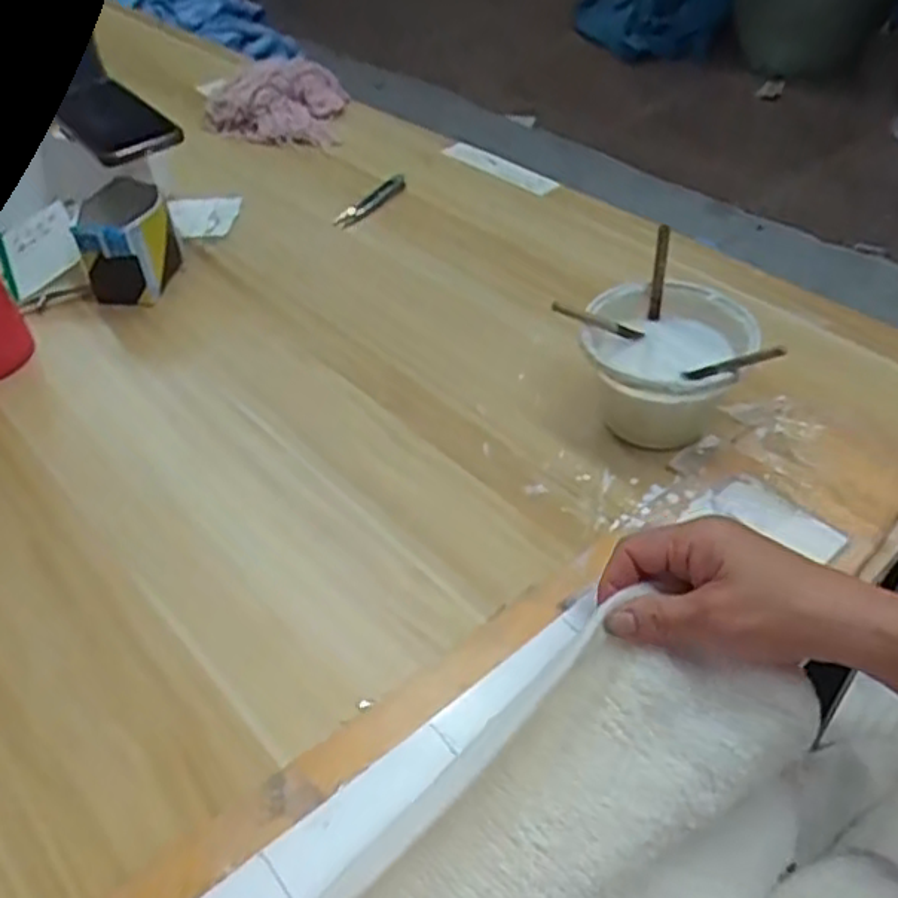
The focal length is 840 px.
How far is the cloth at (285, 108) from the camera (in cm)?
95.8
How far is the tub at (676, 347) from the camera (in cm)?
57.2
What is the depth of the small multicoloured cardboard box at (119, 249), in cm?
71.8
